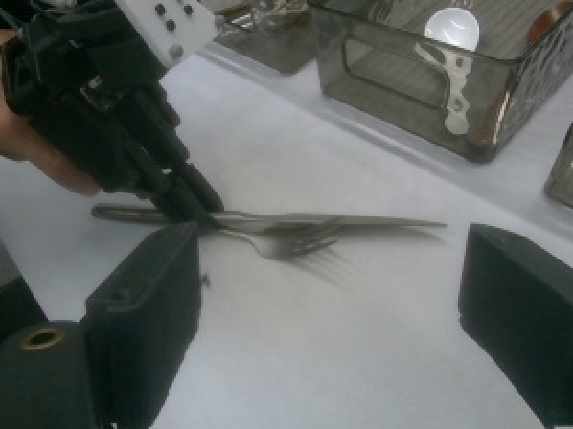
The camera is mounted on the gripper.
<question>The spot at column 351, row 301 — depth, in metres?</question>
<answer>0.229 metres.</answer>
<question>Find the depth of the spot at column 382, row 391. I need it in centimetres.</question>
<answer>19.7 centimetres.</answer>
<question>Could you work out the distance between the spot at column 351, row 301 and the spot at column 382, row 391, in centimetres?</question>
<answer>5.0 centimetres.</answer>
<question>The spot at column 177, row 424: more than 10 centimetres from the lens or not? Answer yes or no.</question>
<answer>Yes.</answer>
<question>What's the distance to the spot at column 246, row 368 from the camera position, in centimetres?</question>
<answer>21.5 centimetres.</answer>
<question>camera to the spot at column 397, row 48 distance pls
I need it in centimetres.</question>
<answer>25.8 centimetres.</answer>
